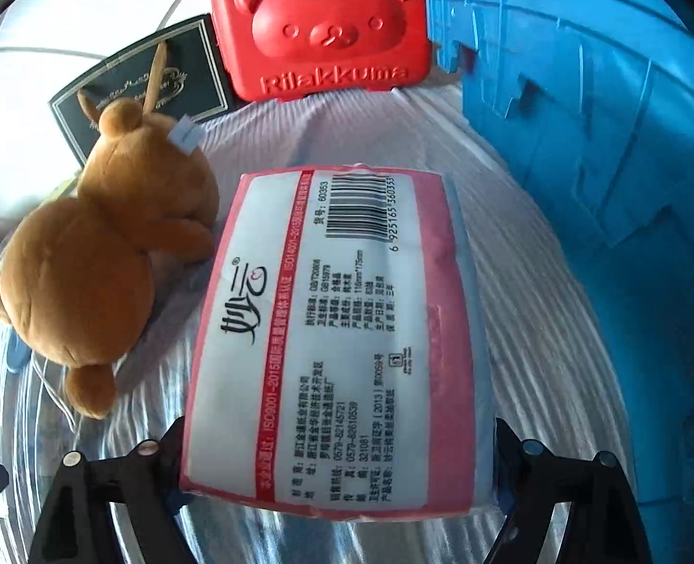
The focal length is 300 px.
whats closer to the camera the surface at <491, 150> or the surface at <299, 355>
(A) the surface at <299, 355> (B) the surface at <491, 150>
(A)
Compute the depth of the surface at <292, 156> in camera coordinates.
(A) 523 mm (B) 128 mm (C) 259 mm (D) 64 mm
(C)
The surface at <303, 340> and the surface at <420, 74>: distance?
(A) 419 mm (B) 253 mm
(A)
